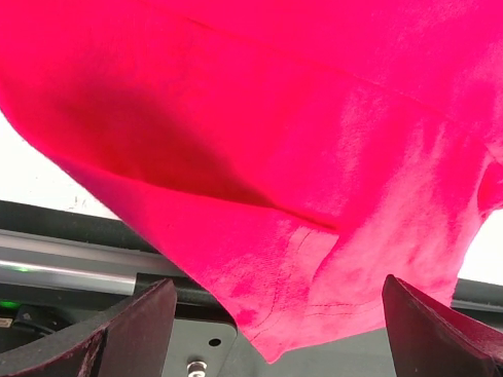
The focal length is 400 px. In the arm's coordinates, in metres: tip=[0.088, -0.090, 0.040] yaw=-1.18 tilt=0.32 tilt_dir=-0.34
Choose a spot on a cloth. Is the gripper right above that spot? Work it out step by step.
Cloth: at (310, 144)
Where the gripper would land: (263, 247)
Gap right in the image: about 0.020 m
Gap up in the image: about 0.041 m
Image right, in the arm's axes = (cos(yaw), sin(yaw)) = (cos(-1.18), sin(-1.18)) = (0.381, -0.925)
Image up, in the arm's axes = (-sin(yaw), cos(yaw)) = (0.925, 0.381)
Move = gap right * image right + gap up * image up = 0.020 * (0.381, -0.925) + 0.041 * (0.925, 0.381) = (0.046, -0.003) m
Goal = tip + move = (0.088, -0.090) + (0.046, -0.003) = (0.134, -0.093) m
Length of the move = sqrt(0.046^2 + (-0.003)^2) = 0.046 m
Lined up (within 0.02 m)? 0.046 >= 0.02, so no
